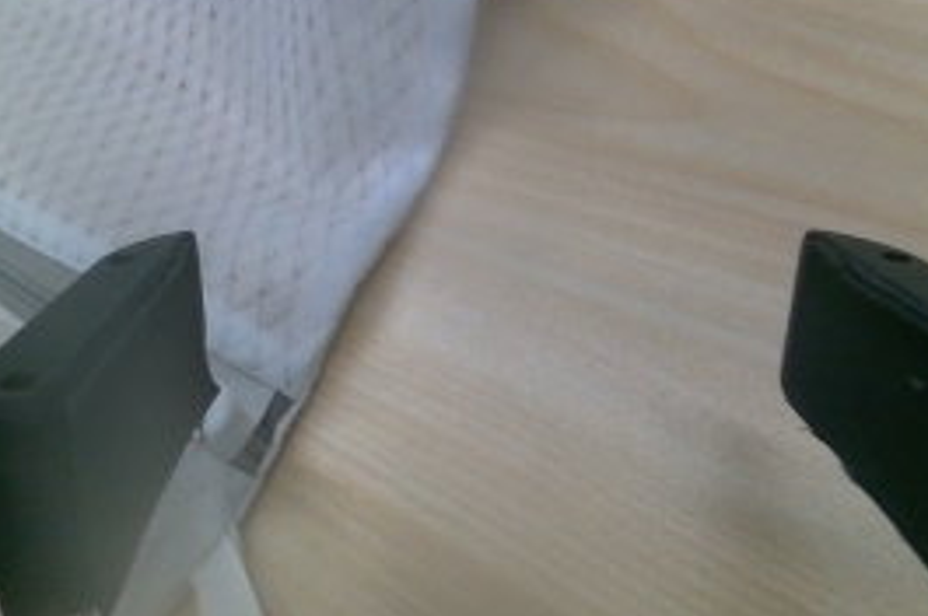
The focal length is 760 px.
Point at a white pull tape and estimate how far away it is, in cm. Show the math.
Position in the image: (225, 586)
Edge pixels: (196, 609), (249, 591)
Apparent size = √((249 − 196)² + (609 − 591)²) = 56 px
Real size ≈ 1.1 cm
Depth = focal length × real size ÷ apparent size = 760 × 1.1 ÷ 56 = 14.9 cm
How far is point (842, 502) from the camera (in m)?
0.129
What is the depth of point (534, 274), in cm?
16.1
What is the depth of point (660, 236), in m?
0.158
